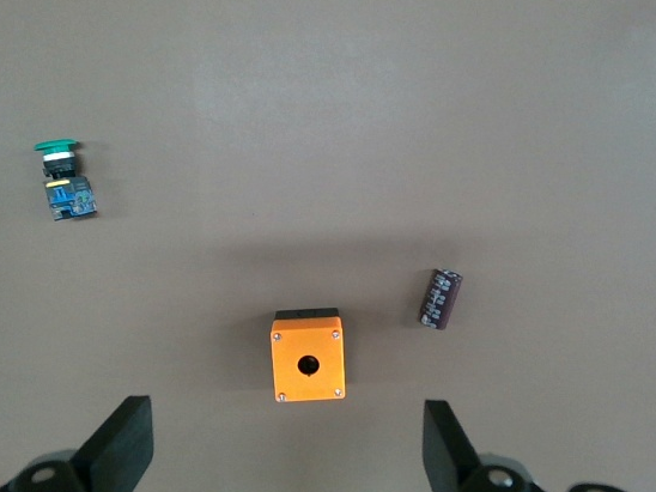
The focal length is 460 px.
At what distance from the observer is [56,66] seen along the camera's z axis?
463 mm

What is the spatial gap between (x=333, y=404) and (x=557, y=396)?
0.269 meters

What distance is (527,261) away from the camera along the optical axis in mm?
521

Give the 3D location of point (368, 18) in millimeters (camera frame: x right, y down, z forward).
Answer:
(40, -230, 464)

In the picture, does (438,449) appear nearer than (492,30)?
Yes

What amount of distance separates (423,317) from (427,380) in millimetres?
85

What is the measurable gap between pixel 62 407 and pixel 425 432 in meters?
0.537

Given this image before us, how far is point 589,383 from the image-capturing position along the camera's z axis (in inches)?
21.82

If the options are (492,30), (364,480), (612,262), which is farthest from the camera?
(364,480)

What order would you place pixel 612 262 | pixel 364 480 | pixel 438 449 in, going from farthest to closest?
pixel 364 480
pixel 612 262
pixel 438 449

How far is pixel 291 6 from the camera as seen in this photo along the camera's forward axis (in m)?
0.459

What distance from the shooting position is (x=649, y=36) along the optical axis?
1.563ft

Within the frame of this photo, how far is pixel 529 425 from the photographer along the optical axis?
0.563 metres

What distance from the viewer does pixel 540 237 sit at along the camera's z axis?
0.516m

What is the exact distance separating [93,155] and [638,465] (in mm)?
740

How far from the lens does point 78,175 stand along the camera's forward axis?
48.6 centimetres

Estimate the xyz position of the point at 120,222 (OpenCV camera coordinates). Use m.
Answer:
(-0.225, -0.026, 0.498)

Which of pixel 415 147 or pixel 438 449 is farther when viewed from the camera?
pixel 415 147

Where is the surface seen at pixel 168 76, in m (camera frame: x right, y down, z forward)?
(-0.164, -0.174, 0.469)

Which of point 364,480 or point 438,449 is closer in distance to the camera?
point 438,449

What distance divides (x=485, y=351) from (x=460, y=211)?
169mm

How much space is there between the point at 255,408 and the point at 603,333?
0.418m

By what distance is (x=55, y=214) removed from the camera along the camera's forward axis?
46.3 centimetres
